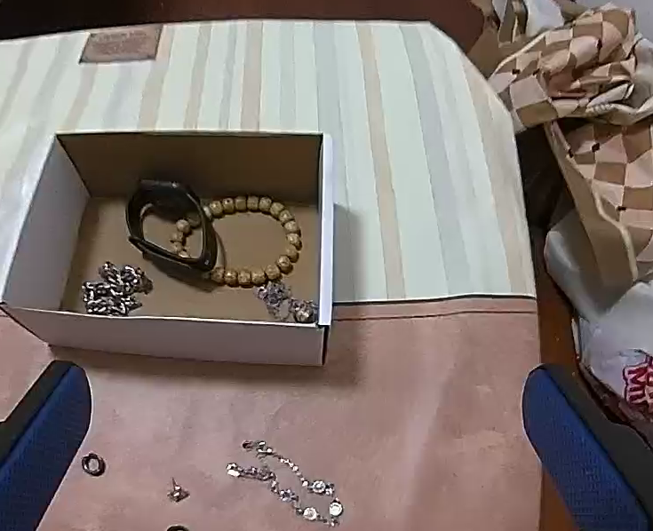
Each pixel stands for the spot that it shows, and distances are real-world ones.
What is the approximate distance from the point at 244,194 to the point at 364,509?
0.217m

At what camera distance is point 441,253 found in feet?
1.190

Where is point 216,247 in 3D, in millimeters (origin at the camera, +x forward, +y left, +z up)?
(359, 73, 12)

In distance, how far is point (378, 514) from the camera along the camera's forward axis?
0.944 feet

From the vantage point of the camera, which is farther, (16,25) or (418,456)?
(16,25)

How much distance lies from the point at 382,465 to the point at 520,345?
11.7cm

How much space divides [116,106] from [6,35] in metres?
1.024

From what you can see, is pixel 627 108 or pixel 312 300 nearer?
pixel 312 300

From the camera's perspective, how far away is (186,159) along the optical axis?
33.6cm

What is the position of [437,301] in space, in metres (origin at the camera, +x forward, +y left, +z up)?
(0.348, -0.071, -0.024)

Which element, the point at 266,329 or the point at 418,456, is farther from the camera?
the point at 418,456

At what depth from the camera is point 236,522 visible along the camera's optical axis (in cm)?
28.3

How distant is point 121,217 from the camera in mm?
366

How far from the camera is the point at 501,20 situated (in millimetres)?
833

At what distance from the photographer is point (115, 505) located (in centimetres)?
28.2

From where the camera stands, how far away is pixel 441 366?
328 millimetres

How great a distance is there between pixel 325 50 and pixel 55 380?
409mm

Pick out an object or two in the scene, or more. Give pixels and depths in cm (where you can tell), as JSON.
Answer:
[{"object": "glossy black plastic band", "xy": [171, 237]}, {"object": "smooth wooden bead bracelet", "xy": [260, 246]}, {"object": "shiny metal chain", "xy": [114, 290]}, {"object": "matt white cardboard box", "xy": [167, 335], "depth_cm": 28.2}]
